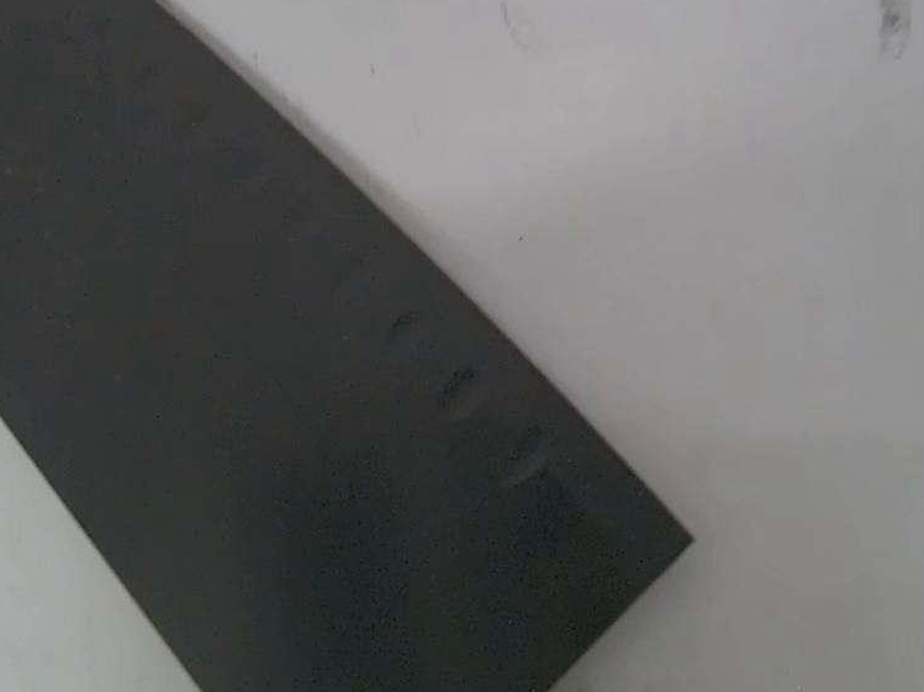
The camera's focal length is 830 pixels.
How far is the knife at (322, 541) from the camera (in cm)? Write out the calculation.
Actual size ≈ 6.6 cm
Opposite edges: (171, 648), (549, 383)
Size in the image = √((549 − 171)² + (648 − 383)²) = 462 px
Depth = focal length × actual size ÷ size in the image = 830 × 6.6 ÷ 462 = 11.9 cm
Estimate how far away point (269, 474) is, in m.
0.124
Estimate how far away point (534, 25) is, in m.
0.129
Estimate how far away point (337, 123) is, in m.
0.133
